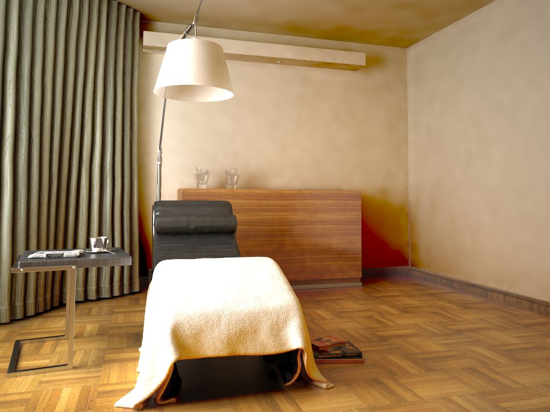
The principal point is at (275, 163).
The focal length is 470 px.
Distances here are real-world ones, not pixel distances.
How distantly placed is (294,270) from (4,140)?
98.9 inches

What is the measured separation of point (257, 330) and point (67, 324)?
1386mm

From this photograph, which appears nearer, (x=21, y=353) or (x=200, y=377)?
(x=200, y=377)

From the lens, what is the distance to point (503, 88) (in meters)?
3.84

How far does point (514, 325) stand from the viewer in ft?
10.2

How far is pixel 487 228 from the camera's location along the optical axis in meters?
3.97

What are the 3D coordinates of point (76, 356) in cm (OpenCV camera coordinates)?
(-103, 100, 245)

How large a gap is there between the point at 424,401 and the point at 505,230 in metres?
2.26

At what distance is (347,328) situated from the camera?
119 inches

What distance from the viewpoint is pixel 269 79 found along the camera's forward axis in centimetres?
476

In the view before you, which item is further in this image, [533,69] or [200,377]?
[533,69]

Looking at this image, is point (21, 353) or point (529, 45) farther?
point (529, 45)

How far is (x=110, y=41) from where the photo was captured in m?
3.94

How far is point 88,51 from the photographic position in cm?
376

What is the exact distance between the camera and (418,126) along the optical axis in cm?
499

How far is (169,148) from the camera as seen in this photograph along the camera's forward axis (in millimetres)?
4441

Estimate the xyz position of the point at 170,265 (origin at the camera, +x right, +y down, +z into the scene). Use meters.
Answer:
(-0.50, 0.49, 2.28)

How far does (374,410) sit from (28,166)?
2.69 meters

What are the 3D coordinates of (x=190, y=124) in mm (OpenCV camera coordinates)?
(-799, -373, 4509)

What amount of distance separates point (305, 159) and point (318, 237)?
2.86 ft

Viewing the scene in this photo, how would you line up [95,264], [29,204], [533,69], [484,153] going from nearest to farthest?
[95,264], [29,204], [533,69], [484,153]

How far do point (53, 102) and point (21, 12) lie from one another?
64cm

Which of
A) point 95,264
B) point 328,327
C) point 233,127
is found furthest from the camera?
point 233,127
